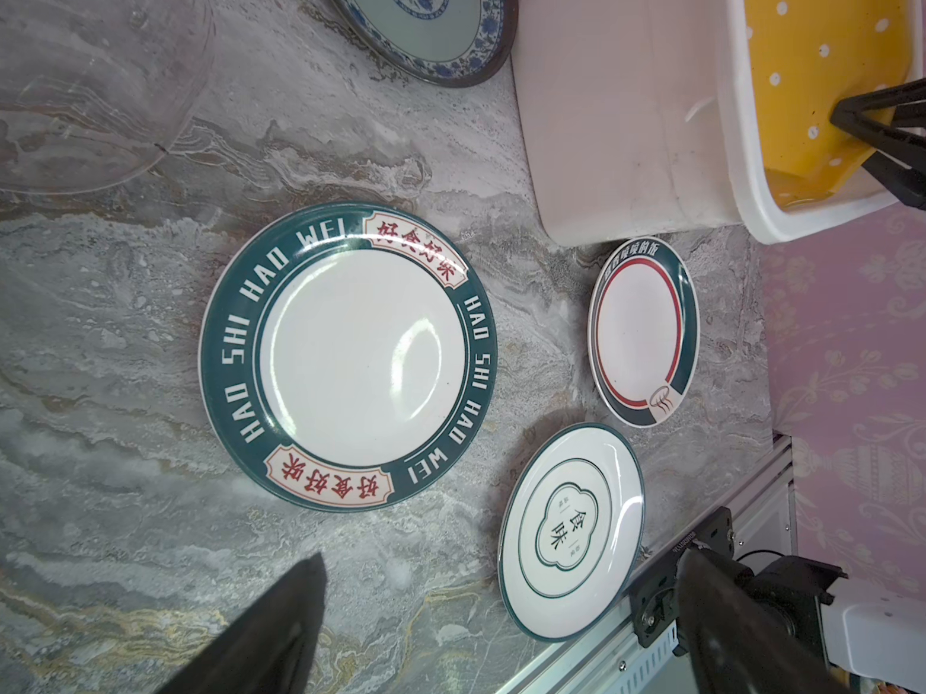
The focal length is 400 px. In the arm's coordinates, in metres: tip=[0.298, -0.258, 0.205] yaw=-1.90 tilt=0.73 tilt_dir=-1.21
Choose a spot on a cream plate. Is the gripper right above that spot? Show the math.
Cream plate: pixel (574, 514)
Going straight down, the gripper lands at: (325, 429)
Offset right in the image ≈ 0.217 m
Offset up in the image ≈ -0.102 m
Image right, in the arm's axes = (cos(yaw), sin(yaw)) = (cos(-1.90), sin(-1.90)) = (-0.323, -0.946)
Image up, in the arm's axes = (-sin(yaw), cos(yaw)) = (0.946, -0.323)
Move = offset right · image right + offset up · image up = 0.217 · (-0.323, -0.946) + (-0.102) · (0.946, -0.323) = (-0.167, -0.172) m
Goal = tip + move = (0.298, -0.258) + (-0.167, -0.172) = (0.131, -0.430) m
Distance to move = √((-0.167)² + (-0.172)²) = 0.240 m
Lined up (within 0.02 m)? 0.240 ≥ 0.02, so no
